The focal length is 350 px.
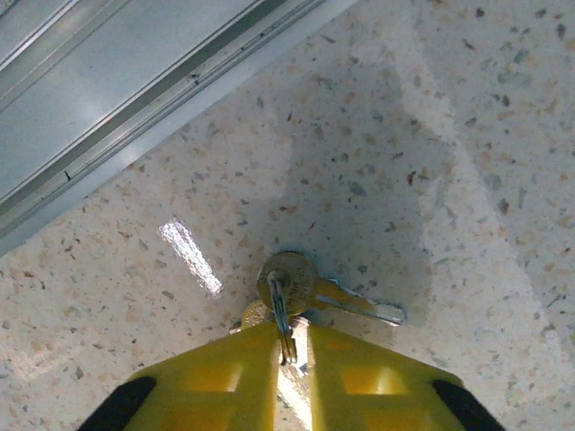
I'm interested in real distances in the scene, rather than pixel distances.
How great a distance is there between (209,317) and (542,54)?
0.337ft

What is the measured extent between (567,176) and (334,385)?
7.0 cm

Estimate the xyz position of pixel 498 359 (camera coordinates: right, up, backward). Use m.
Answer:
(0.056, -0.039, -0.092)

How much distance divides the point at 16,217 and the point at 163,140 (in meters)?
0.066

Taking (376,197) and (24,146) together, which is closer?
(376,197)

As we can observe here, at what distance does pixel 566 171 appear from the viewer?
7.9 centimetres

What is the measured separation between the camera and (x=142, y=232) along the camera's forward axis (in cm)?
9.6

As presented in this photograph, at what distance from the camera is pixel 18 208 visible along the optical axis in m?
0.113

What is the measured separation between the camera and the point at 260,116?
0.275 ft

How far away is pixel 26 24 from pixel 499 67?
0.125 meters

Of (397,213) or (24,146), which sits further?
(24,146)

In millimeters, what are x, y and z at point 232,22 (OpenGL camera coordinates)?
(-14, 50, -90)

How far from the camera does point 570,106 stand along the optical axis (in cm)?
7.5

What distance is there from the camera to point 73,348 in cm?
10.9

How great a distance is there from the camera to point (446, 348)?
93mm

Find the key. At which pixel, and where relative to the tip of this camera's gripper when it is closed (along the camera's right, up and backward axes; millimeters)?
(310, 289), offset (5, 15, 3)

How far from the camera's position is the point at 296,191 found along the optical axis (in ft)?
0.287

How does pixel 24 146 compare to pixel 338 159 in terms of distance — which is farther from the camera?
pixel 24 146
